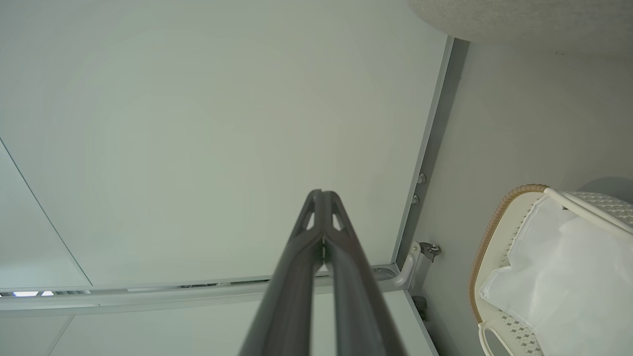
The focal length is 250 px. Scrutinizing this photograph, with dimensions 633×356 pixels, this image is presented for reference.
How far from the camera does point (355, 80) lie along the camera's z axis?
2.119ft

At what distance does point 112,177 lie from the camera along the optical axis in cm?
69.6

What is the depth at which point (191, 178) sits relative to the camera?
72.7cm

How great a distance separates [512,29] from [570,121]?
0.327m

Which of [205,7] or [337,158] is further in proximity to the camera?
[337,158]

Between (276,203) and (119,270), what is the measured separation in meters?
0.635

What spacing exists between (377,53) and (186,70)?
46.4 centimetres

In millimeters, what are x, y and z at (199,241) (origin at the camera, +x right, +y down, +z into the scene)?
(-396, 216, 853)

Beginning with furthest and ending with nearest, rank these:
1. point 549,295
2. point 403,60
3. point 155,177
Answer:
point 155,177 → point 403,60 → point 549,295

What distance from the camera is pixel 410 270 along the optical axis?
0.857m

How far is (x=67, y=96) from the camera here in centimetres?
57.6

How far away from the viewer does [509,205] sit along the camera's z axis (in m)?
0.390

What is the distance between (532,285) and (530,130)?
0.966 feet

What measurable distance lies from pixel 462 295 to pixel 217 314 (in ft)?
2.478

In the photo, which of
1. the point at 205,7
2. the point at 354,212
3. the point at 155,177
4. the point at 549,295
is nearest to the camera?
the point at 549,295

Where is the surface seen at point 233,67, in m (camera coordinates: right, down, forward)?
(-0.200, -0.266, 0.601)

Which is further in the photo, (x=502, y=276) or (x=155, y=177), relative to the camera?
(x=155, y=177)

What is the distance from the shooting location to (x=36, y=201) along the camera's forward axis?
0.690 m

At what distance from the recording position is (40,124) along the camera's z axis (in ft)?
1.962

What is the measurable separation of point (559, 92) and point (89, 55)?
958 millimetres

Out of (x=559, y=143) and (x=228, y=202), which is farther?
(x=228, y=202)

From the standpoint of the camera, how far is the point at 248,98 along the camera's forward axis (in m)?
0.640

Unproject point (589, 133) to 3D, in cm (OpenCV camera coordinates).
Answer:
(43.8, -7.2, 38.8)
